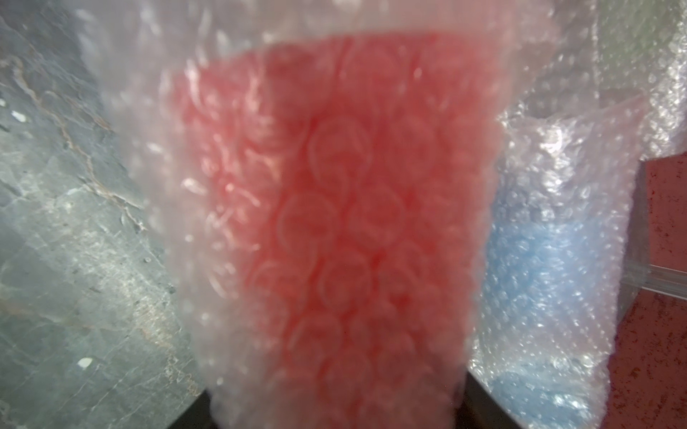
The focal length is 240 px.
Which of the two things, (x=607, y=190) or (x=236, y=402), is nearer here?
(x=236, y=402)

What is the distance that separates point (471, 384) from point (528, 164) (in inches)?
3.97

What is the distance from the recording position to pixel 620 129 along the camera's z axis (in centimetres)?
10.9

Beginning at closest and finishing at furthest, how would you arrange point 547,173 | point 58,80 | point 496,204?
point 58,80
point 547,173
point 496,204

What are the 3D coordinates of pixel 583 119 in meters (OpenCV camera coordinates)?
(0.107, -0.037, 0.105)

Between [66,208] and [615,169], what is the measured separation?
0.250 meters

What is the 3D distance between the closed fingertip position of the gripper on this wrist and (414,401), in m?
0.051

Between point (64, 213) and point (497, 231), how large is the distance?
0.702ft

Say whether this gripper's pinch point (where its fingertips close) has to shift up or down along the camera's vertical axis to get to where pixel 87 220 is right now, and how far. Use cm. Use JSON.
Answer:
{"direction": "up", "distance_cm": 4.7}

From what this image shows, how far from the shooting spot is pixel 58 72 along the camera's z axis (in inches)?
3.76

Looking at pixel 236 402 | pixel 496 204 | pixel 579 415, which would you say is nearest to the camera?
pixel 236 402

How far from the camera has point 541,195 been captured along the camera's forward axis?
4.80 inches

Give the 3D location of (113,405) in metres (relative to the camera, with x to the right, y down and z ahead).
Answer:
(-0.109, 0.088, 0.116)

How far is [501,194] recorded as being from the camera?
0.434 feet

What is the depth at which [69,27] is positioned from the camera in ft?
0.312

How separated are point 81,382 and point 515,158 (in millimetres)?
228

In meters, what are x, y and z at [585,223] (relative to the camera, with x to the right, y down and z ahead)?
(0.128, 0.007, 0.124)

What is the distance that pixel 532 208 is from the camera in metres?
0.127

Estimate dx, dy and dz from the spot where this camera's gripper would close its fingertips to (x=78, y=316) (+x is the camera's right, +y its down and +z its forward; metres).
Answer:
(-0.117, -0.007, 0.012)

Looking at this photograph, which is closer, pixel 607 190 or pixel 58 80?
pixel 58 80

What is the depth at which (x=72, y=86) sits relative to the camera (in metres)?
0.097

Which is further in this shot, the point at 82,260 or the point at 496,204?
the point at 496,204

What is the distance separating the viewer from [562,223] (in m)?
0.125

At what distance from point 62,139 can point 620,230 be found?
0.895 feet

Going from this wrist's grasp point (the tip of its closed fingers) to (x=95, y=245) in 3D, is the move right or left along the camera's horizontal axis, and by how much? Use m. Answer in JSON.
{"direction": "left", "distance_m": 0.108}

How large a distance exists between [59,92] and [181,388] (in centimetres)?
13.9

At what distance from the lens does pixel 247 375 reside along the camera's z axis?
7.0 cm
